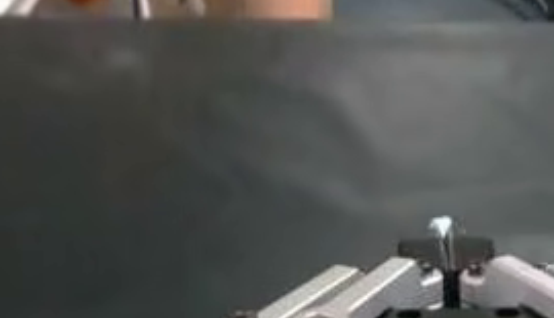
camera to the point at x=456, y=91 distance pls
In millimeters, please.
Its depth is about 365 mm.
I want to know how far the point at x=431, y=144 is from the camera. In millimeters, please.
About 332 mm from the camera.
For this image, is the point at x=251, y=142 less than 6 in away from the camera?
Nope.
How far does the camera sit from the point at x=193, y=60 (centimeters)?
39.8 cm from the camera.
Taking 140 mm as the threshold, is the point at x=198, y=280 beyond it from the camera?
Yep.
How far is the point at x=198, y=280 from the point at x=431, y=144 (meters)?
approx 0.130 m
